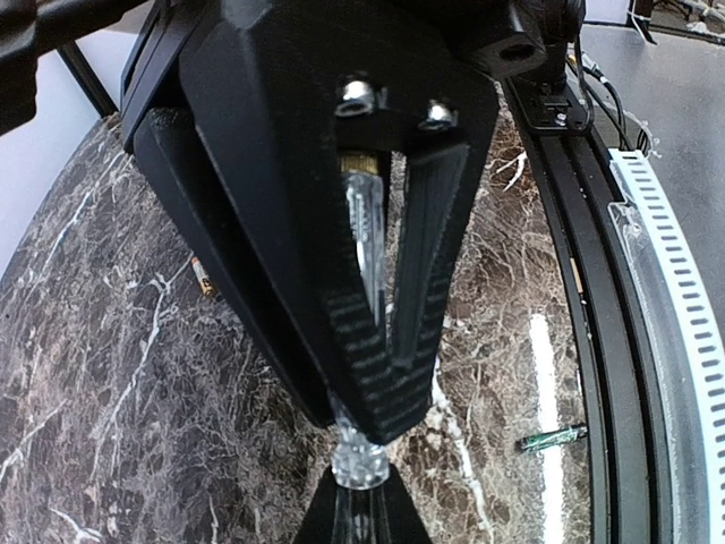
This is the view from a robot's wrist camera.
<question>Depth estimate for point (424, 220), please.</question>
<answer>3 in</answer>
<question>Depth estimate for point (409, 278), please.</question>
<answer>3 in</answer>
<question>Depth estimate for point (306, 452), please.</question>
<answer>9 in</answer>
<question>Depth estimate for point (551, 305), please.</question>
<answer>10 in</answer>
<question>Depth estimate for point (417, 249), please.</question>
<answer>3 in</answer>
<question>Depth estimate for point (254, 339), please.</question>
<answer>3 in</answer>
